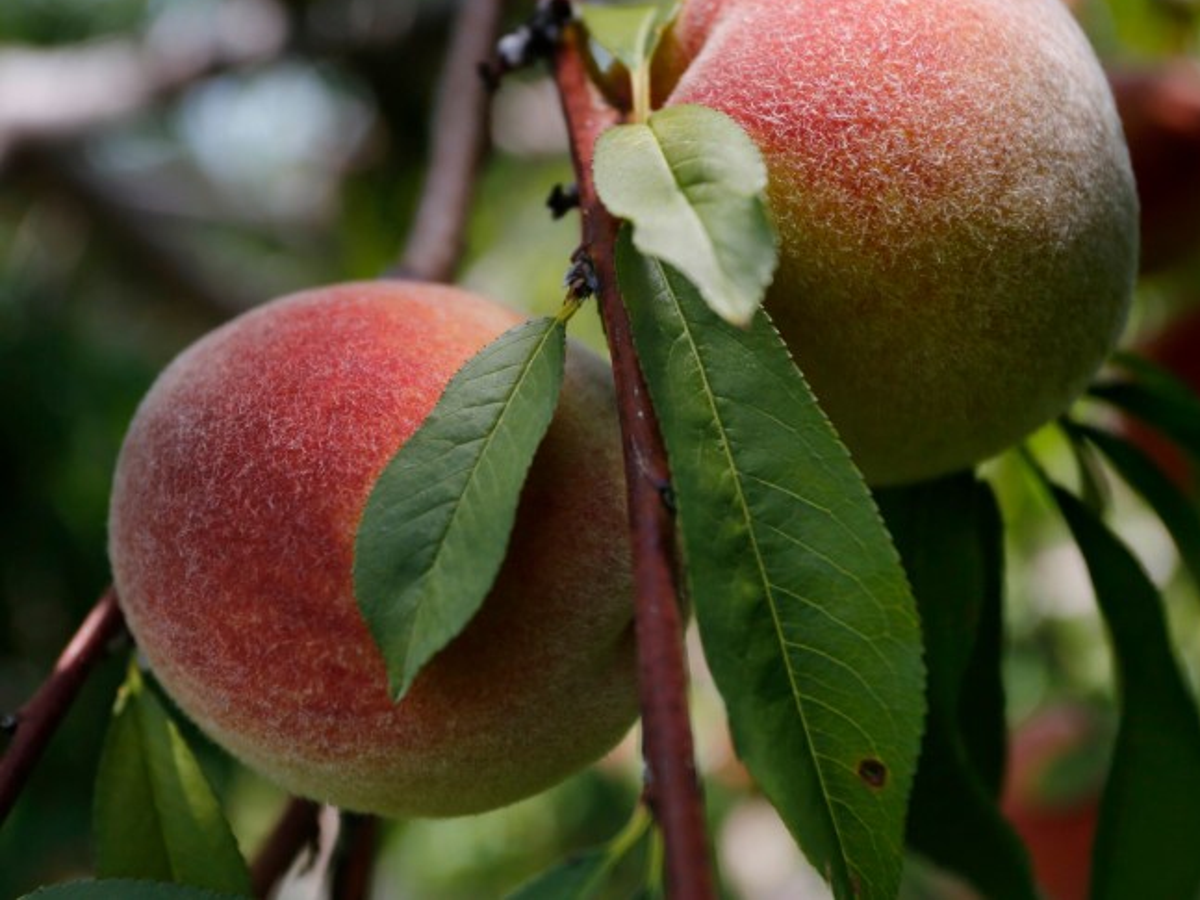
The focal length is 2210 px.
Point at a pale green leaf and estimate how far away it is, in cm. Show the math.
Pixel: (694, 201)
Endpoints: (640, 125), (761, 301)
Size in the image = √((761 − 640)² + (301 − 125)²) = 214 px
Physical size ≈ 2.5 cm
Depth = focal length × physical size / size in the image = 2210 × 2.5 / 214 = 25.8 cm
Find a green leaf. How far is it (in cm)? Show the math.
Pixel: (453, 500)
Endpoints: (394, 696), (546, 318)
Size in the image = √((546 − 394)² + (696 − 318)²) = 407 px
Physical size ≈ 4.9 cm
Depth = focal length × physical size / size in the image = 2210 × 4.9 / 407 = 26.6 cm
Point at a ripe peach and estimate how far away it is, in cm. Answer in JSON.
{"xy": [920, 179], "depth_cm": 28.8}
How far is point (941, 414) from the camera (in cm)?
30.0
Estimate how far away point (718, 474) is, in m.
0.265
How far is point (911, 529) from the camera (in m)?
0.351
